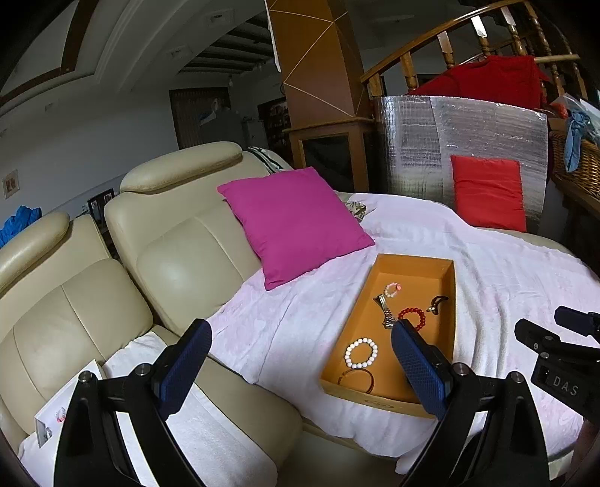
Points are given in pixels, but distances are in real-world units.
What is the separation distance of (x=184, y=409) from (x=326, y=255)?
21.58 inches

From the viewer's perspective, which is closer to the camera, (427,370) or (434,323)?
(427,370)

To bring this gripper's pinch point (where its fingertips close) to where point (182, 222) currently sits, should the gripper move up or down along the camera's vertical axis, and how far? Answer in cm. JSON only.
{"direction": "up", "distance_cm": 14.5}

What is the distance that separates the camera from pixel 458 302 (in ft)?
1.415

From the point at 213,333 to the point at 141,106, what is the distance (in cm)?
443.9

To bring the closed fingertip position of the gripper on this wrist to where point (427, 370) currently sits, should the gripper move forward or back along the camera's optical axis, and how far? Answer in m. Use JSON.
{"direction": "back", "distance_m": 0.056}

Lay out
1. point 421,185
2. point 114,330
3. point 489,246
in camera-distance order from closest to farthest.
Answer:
point 114,330
point 489,246
point 421,185

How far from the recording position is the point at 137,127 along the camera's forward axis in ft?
9.128

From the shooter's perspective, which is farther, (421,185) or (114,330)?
(421,185)

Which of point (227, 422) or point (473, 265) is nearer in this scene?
point (227, 422)

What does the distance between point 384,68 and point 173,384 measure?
1.496m

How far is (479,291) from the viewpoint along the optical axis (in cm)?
43.2

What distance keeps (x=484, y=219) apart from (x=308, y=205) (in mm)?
802

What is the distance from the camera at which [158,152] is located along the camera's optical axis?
3.263 m

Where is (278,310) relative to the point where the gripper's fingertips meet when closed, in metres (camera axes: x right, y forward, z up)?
(-0.052, 0.424, -0.097)

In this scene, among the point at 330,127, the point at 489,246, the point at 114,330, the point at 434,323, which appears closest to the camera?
the point at 434,323

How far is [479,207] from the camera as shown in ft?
2.617

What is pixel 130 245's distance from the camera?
571 mm

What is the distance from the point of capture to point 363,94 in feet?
3.361

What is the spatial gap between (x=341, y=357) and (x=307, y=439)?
0.774 ft

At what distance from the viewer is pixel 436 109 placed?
0.841m

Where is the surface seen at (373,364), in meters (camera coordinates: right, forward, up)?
(0.132, 0.365, -0.191)

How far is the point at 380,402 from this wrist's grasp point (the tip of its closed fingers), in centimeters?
25.3

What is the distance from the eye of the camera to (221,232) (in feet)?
2.182

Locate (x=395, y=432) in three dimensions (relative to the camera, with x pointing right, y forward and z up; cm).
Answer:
(16.8, 28.8, -30.6)

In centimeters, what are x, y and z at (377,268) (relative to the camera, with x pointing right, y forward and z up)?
(19.7, 56.2, -2.8)

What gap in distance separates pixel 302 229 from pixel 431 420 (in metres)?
0.580
